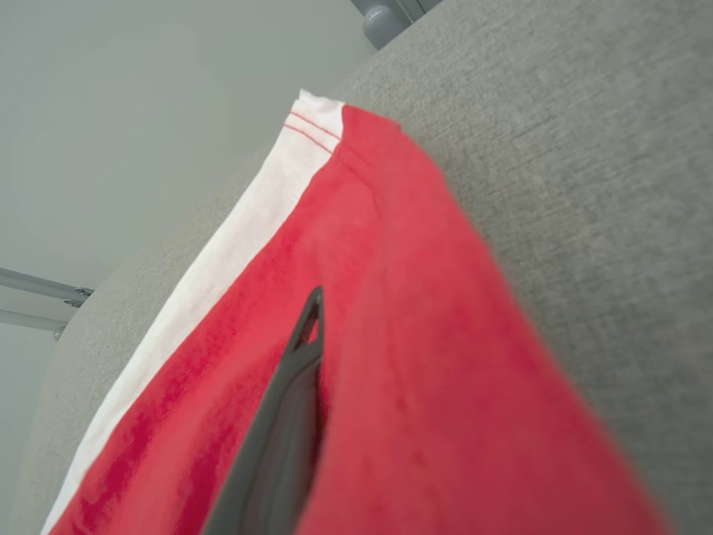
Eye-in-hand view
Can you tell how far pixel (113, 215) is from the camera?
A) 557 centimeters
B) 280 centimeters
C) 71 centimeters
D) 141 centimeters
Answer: C)
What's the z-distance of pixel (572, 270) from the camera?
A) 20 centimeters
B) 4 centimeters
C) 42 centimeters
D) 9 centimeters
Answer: D)
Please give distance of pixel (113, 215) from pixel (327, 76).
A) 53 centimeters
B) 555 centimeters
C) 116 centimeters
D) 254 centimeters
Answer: A)
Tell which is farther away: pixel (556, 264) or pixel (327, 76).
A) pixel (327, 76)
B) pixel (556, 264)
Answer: A)
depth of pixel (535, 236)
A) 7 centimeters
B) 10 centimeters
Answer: B)
